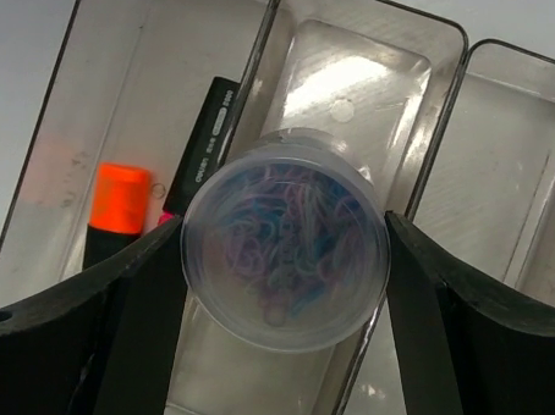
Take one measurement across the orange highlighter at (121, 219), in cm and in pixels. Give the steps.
Actual size ≈ 2.7 cm
Edge pixels: (90, 214), (143, 223)
Size in the image = √((143 - 90)² + (223 - 214)²) = 54 px
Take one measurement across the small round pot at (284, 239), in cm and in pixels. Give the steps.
Actual size ≈ 6.1 cm
Edge pixels: (215, 175), (363, 323)
Size in the image = √((363 - 215)² + (323 - 175)²) = 209 px
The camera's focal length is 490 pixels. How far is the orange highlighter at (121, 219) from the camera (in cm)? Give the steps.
Distance from the camera = focal length × actual size / size in the image = 490 × 2.7 / 54 = 24.5 cm
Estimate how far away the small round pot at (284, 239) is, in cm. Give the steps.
Distance from the camera = focal length × actual size / size in the image = 490 × 6.1 / 209 = 14.3 cm
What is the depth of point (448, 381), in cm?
8.4
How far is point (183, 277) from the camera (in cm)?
13.8
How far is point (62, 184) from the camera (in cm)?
23.6
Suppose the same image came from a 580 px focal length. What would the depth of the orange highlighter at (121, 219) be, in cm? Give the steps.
Distance from the camera = focal length × actual size / size in the image = 580 × 2.7 / 54 = 29.0 cm
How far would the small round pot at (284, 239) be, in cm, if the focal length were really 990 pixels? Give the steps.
Distance from the camera = focal length × actual size / size in the image = 990 × 6.1 / 209 = 28.9 cm
